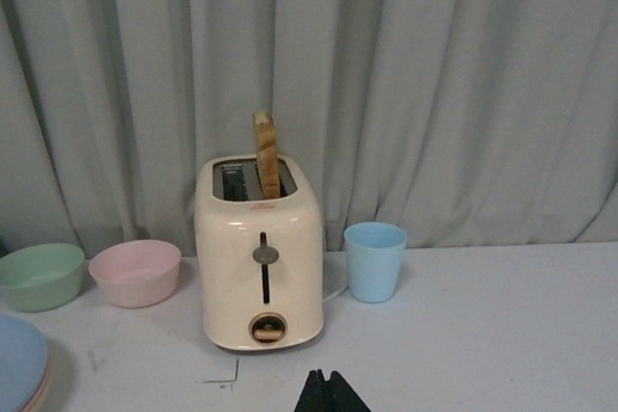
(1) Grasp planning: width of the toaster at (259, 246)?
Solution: About 12.5 cm
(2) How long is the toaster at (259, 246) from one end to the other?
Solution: About 18.2 cm
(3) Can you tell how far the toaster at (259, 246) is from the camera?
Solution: About 44.9 cm
